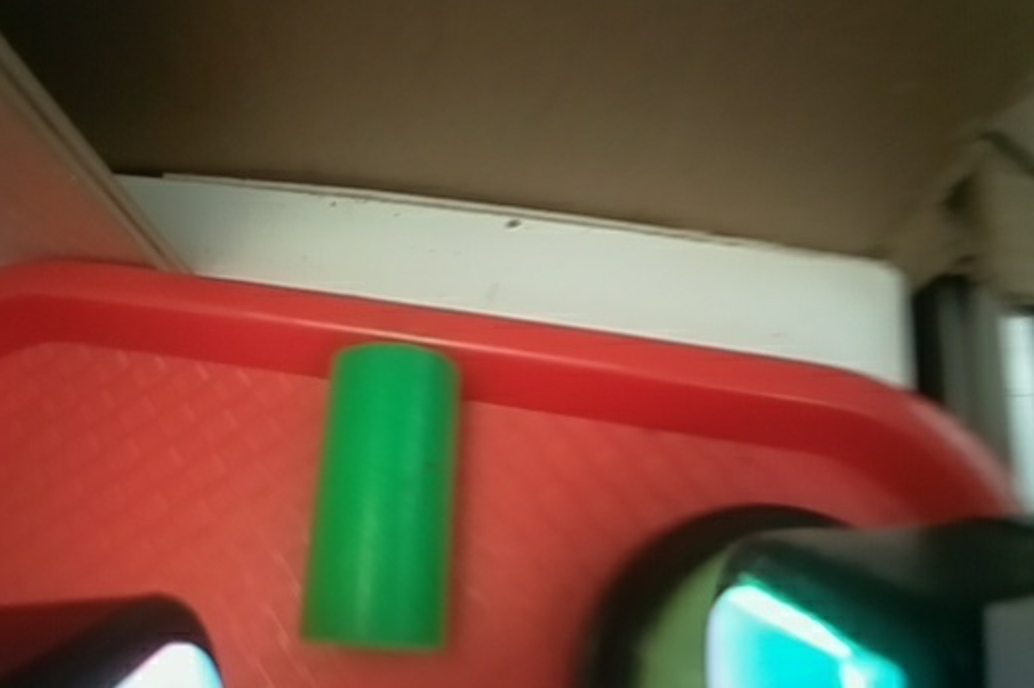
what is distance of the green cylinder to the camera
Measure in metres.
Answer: 0.131 m, roughly.
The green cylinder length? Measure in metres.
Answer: Roughly 0.062 m.
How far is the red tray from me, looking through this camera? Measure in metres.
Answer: Around 0.169 m.
